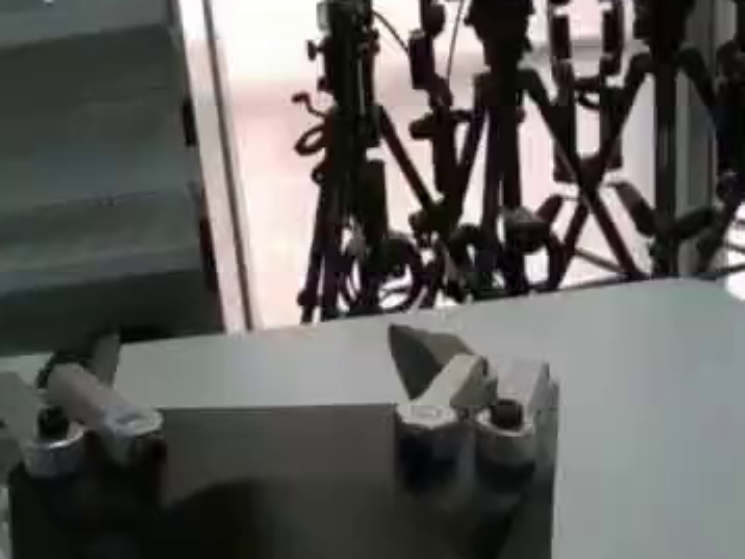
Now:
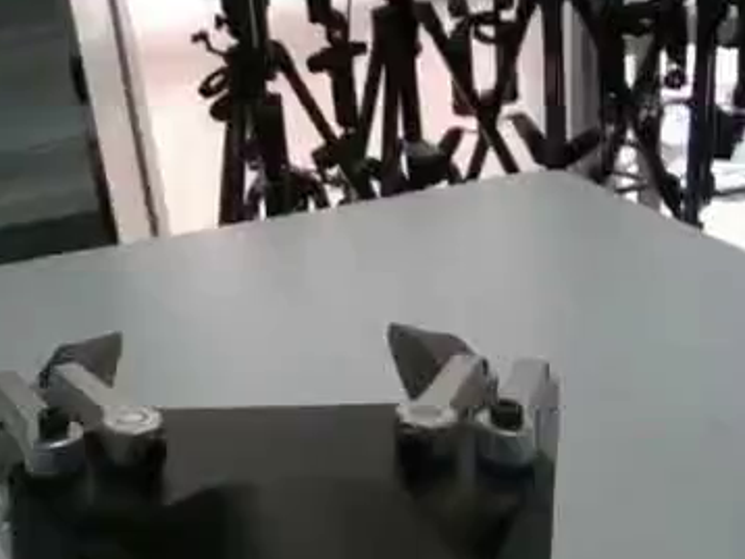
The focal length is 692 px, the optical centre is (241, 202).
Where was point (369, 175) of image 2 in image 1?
[466, 242]
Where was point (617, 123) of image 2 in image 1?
[733, 200]
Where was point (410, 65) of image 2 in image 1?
[513, 133]
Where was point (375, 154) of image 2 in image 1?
[473, 221]
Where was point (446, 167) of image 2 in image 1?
[545, 234]
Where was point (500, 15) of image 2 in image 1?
[606, 81]
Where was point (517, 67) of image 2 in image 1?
[623, 134]
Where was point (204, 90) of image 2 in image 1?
[301, 147]
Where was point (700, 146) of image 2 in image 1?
out of view
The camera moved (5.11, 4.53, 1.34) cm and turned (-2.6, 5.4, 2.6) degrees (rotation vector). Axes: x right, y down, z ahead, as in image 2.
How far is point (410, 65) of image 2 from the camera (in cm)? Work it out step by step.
Match in image 1: (513, 133)
Lens distortion: small
Corrected for the turn = (513, 133) rotated by (2.6, -5.4, -2.6) degrees = (438, 93)
Disparity in x = 438 - 410 = 28 px
Pixels from centre = 438 - 241 = 197 px
Depth = (focal length * move right - pixels from centre * move ahead) / disparity = (692 * 5.11 - 197 * 1.34) / 28 = (3536.12 - 263.98) / 28 = 3272.14 / 28 = 116.9 cm
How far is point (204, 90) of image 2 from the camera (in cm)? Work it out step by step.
Match in image 1: (301, 147)
Lens distortion: small
Corrected for the turn = (301, 147) rotated by (2.6, -5.4, -2.6) degrees = (232, 114)
Disparity in x = 232 - 204 = 28 px
Pixels from centre = 232 - 241 = -9 px
Depth = (focal length * move right - pixels from centre * move ahead) / disparity = (692 * 5.11 - (-9) * 1.34) / 28 = (3536.12 - (-12.06)) / 28 = 3548.18 / 28 = 126.7 cm
